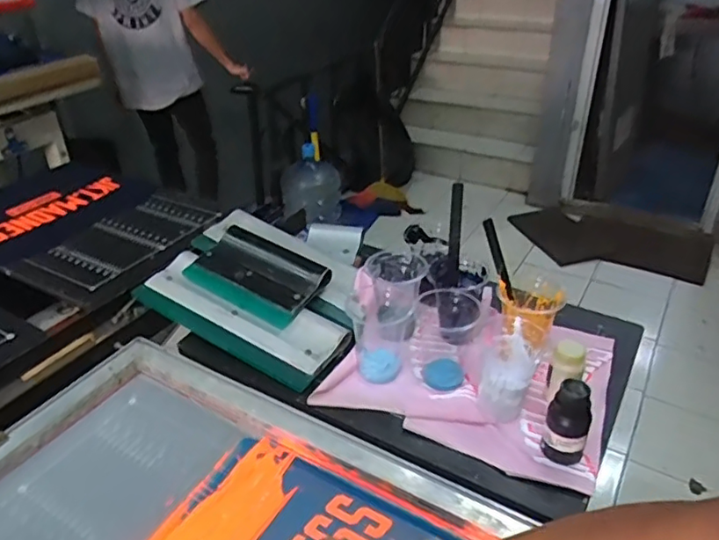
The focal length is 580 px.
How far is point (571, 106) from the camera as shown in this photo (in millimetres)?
2556

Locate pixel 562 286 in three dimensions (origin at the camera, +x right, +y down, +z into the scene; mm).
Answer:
(890, 71, 2561)

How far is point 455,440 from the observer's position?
27.73 inches

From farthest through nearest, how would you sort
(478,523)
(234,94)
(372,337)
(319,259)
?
(234,94), (319,259), (372,337), (478,523)

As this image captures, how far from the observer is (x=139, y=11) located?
2064 millimetres

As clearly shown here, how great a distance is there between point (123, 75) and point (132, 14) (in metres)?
0.243

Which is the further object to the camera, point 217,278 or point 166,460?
point 217,278

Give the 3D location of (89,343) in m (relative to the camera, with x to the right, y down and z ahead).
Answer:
(-0.403, 0.109, 0.870)

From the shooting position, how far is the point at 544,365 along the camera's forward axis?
78.4 cm

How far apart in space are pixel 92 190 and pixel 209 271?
57.2 centimetres

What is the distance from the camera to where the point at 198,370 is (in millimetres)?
779

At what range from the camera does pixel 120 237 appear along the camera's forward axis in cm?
114.9

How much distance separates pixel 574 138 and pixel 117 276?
224.9 cm

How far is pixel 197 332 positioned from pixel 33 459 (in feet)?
0.850

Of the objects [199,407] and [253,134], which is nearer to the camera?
[199,407]

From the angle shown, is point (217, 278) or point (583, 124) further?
point (583, 124)

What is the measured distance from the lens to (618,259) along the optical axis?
2.497m

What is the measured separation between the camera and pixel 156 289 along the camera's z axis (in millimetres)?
899

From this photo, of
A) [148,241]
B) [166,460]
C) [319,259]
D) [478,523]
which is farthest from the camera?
[148,241]

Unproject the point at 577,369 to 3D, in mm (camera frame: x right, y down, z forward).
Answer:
(268, 122, 716)

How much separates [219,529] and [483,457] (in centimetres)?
30.7

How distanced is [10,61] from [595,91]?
218.5 centimetres

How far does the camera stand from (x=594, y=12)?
2.039 metres
